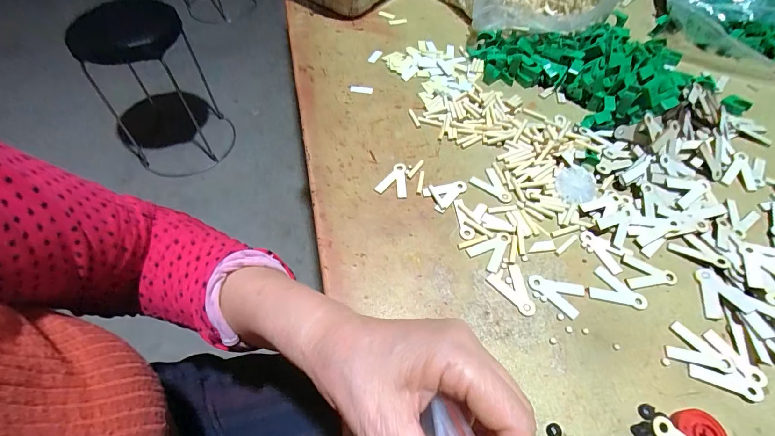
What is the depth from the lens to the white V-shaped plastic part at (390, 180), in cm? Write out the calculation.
Edges: (398, 163), (398, 198)
True size across the line of sight: about 3.6 cm
Apparent size = 198 - 163 = 35 px
Focal length: about 370 px
Depth = focal length * true size / apparent size = 370 * 3.6 / 35 = 38.1 cm
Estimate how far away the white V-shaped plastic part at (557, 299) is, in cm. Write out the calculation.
Edges: (528, 282), (584, 295)
True size across the line of sight: about 4.9 cm
Apparent size = sqrt((584 - 528)^2 + (295 - 282)^2) = 57 px
Depth = focal length * true size / apparent size = 370 * 4.9 / 57 = 31.8 cm
